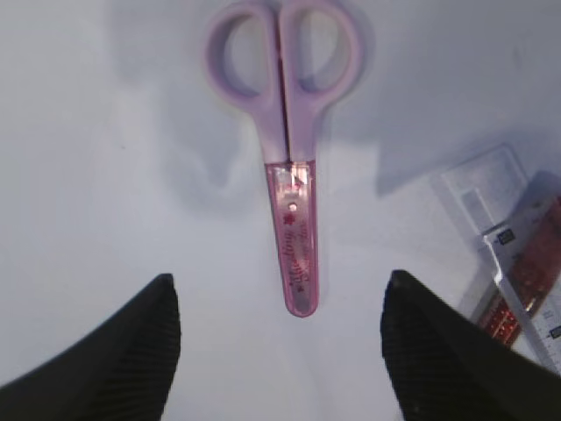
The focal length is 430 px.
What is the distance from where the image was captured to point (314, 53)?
0.147m

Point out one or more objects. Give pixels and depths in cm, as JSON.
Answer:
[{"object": "ruler", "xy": [508, 241], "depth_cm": 14.8}, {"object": "scissors", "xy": [287, 141], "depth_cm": 15.5}, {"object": "red glue pen", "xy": [503, 322], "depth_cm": 16.6}]

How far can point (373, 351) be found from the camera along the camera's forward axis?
0.191m

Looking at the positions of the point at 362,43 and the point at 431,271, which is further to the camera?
the point at 431,271

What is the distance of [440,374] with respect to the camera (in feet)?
0.272

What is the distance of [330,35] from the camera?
145 mm

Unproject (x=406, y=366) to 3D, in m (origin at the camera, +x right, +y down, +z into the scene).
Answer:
(0.029, 0.040, 0.102)

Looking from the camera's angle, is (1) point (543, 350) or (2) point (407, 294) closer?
(2) point (407, 294)

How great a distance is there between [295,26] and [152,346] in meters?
0.107

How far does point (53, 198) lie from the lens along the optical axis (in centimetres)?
18.1

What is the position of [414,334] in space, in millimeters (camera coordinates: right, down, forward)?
(29, 31, 96)

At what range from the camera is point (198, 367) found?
0.207 m

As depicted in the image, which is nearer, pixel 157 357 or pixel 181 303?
pixel 157 357

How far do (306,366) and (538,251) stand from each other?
10.9 centimetres

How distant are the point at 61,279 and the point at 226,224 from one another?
84mm

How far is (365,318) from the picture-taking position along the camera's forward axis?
0.608 ft

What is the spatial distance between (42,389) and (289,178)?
105 millimetres

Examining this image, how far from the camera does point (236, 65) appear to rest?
0.152m
